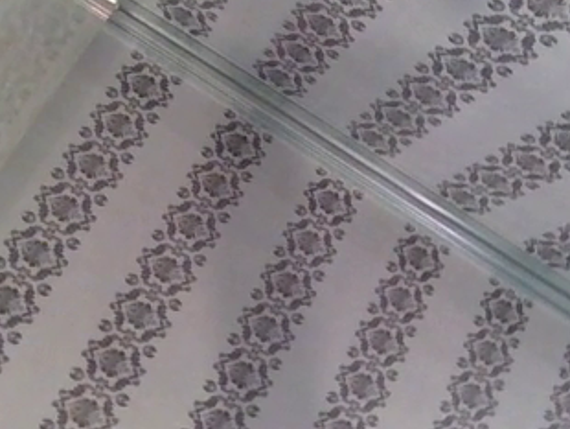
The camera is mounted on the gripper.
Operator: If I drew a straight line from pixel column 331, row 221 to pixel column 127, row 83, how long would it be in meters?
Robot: Approximately 0.300 m
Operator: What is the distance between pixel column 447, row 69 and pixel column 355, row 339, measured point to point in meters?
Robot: Approximately 0.334 m
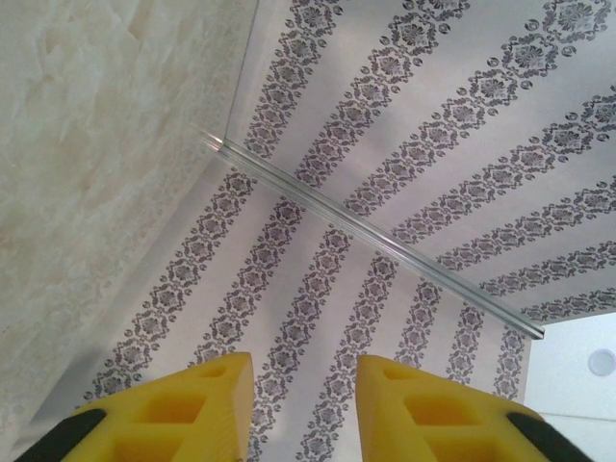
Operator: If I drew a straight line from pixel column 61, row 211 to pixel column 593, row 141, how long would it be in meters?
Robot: Approximately 0.655 m
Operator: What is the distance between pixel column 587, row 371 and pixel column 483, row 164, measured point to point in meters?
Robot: Approximately 1.488 m
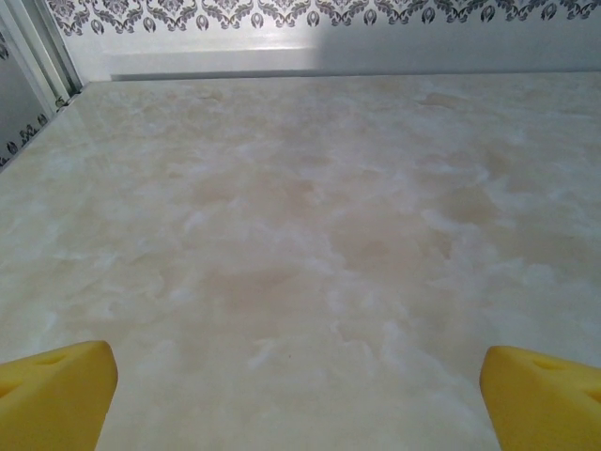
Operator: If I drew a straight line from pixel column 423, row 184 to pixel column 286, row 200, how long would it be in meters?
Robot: Approximately 0.096 m
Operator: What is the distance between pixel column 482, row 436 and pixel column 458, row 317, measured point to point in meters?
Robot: Approximately 0.055 m
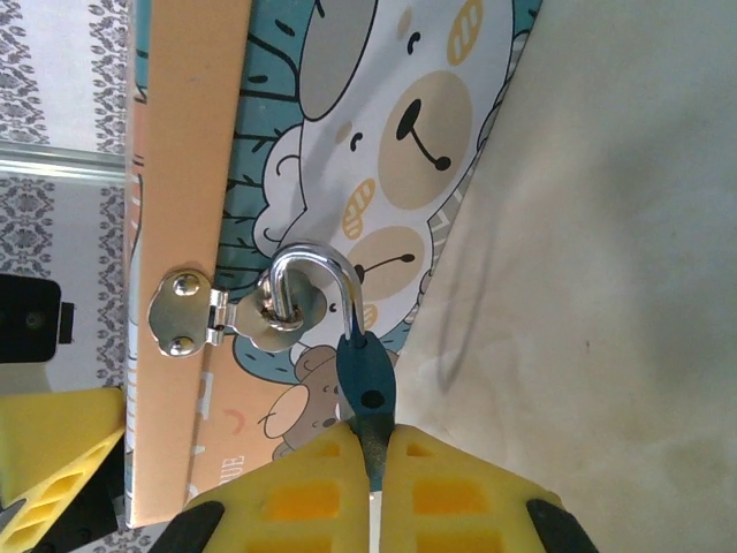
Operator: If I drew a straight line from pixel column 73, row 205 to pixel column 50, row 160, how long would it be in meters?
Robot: Approximately 0.075 m
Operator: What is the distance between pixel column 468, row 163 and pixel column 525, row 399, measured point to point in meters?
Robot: Approximately 0.054 m
